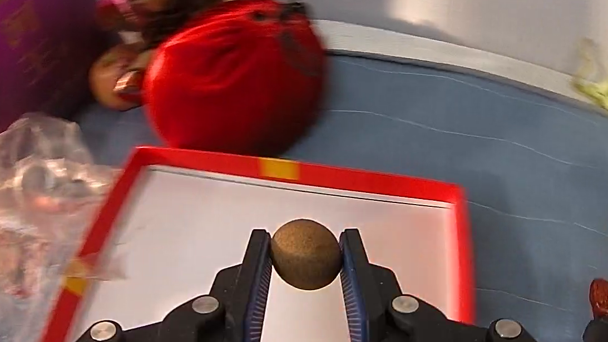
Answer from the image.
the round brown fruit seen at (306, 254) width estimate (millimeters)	23
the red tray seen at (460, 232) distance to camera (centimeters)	21
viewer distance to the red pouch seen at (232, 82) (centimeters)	26
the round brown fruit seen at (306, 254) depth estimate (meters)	0.11
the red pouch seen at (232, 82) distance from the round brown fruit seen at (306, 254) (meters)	0.18
